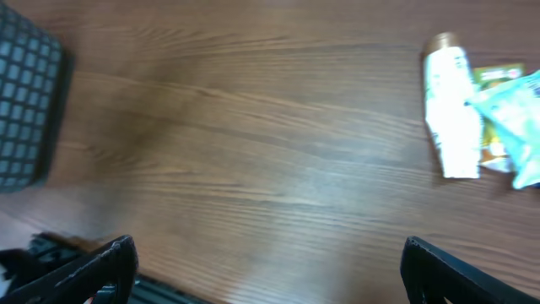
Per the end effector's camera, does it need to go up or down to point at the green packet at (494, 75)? up
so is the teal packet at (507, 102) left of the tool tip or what no
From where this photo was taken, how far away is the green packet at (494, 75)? roughly 36.8 cm
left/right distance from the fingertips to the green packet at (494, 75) right: 30.5 cm
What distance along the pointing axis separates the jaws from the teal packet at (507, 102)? roughly 26.1 cm
